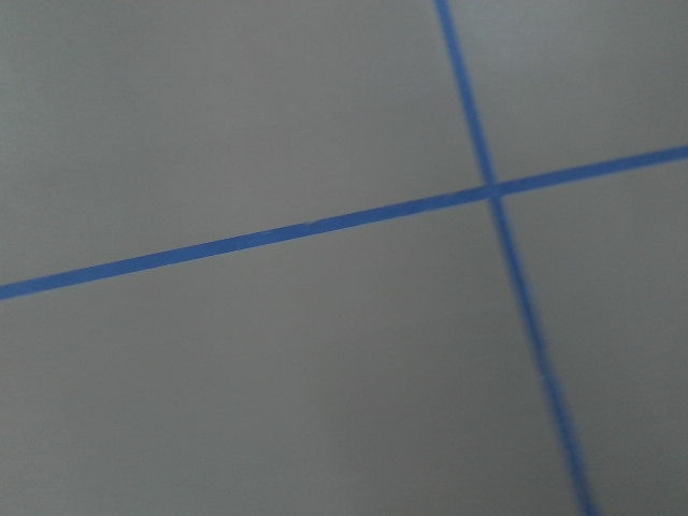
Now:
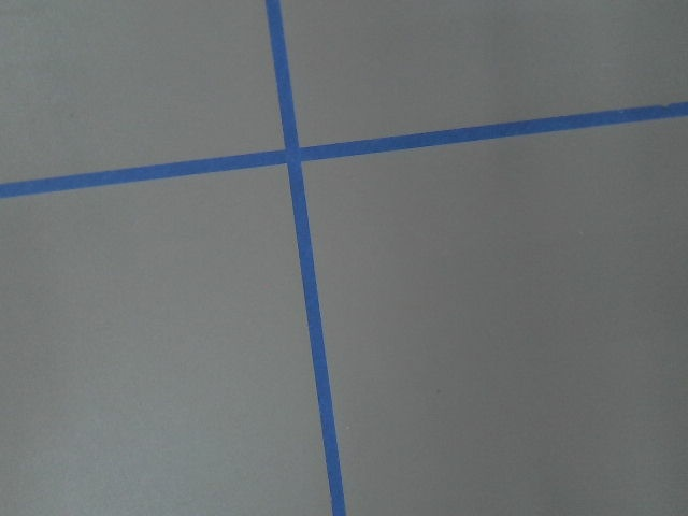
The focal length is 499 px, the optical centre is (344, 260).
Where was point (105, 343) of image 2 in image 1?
out of view
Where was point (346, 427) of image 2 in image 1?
out of view
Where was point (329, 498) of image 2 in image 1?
out of view
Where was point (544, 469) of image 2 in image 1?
out of view
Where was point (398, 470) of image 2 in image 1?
out of view
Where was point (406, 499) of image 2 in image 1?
out of view
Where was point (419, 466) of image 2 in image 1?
out of view
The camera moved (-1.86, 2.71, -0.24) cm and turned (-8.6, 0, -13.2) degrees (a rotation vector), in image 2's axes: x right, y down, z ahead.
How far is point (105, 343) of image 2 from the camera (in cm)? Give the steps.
In image 1: out of view, so can't triangulate
Estimated depth: about 36.7 cm
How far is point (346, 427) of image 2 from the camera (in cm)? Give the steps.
In image 1: out of view, so can't triangulate
Estimated depth: about 37.4 cm
